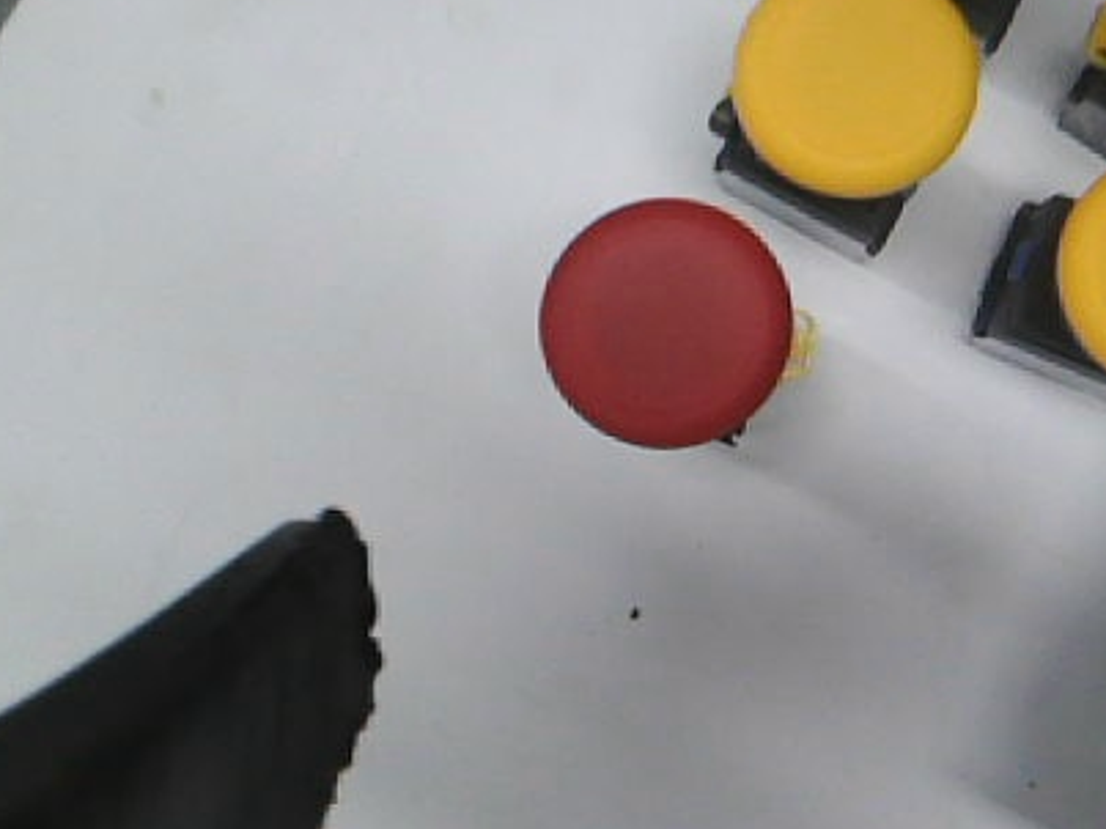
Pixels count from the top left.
To line the red button at (665, 308) up vertically with the yellow button at (854, 83) in the picture, must the red button at (665, 308) slide to the right?
Answer:
Yes.
If the photo were rotated 180 degrees, which side would the yellow button at (854, 83) end up on, left or right?
Answer:
Left.
